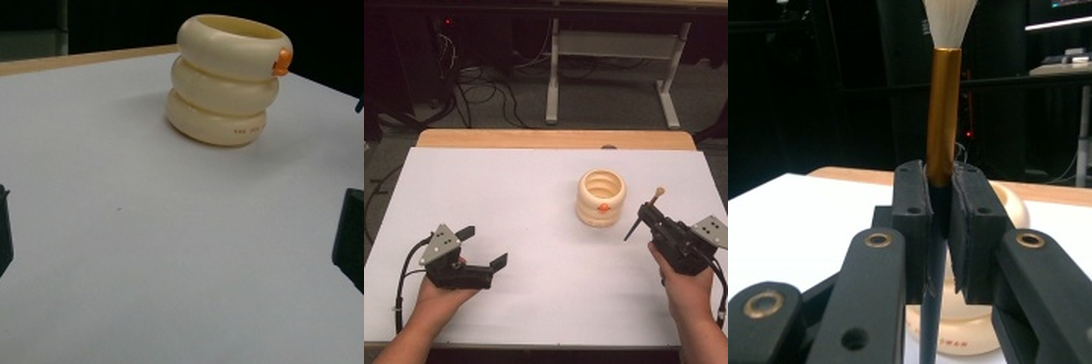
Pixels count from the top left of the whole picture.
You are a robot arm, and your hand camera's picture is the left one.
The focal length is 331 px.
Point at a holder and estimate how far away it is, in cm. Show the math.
Location: (226, 81)
Opposite edges: (172, 71), (278, 91)
Apparent span = sqrt((278 - 172)^2 + (91 - 71)^2) = 108 px
Physical span ≈ 9.7 cm
Depth = focal length * physical span / apparent span = 331 * 9.7 / 108 = 29.7 cm
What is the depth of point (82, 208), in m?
0.23
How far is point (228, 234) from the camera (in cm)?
22.6
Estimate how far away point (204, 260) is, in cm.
20.4
